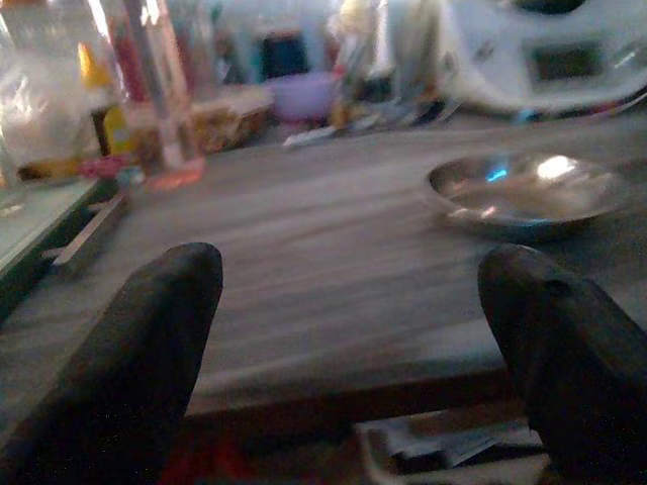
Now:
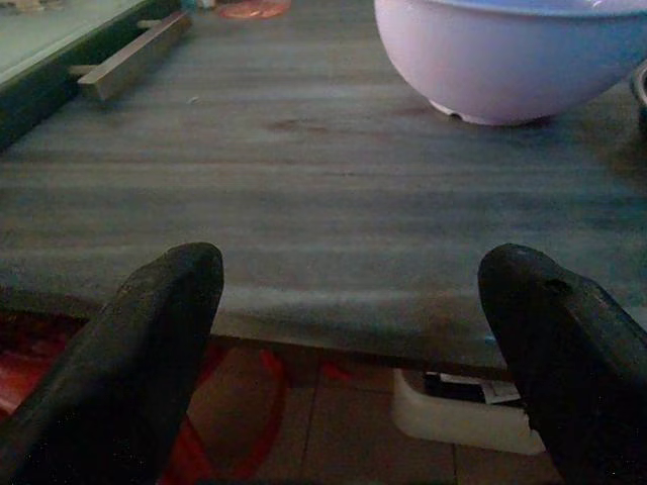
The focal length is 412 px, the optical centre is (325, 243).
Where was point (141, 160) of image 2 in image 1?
hidden
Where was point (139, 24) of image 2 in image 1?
[89, 208]
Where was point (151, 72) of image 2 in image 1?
[106, 242]
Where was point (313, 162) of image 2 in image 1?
[241, 285]
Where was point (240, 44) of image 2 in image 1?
[173, 208]
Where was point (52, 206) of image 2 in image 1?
[50, 357]
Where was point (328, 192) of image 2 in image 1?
[253, 303]
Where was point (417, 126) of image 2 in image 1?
[310, 245]
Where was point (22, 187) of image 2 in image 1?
[22, 348]
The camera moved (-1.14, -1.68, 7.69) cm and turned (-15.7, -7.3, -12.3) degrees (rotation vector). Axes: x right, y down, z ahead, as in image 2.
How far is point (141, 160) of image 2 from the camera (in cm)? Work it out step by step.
Match in image 1: hidden, so can't triangulate
Estimated depth ~ 18.6 cm
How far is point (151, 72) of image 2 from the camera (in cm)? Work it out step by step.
Match in image 1: (106, 242)
Lens distortion: small
With the camera's turn undone = (106, 242) rotated by (15.7, 7.3, 12.3) degrees = (177, 88)
Parallax in x = 177 - 151 = 26 px
Pixels from centre = 177 - 325 = -148 px
Depth = (focal length * move right - pixels from centre * move ahead) / parallax = (412 * (-1.14) - (-148) * 7.69) / 26 = (-469.68 - (-1138.12)) / 26 = 668.44 / 26 = 25.7 cm
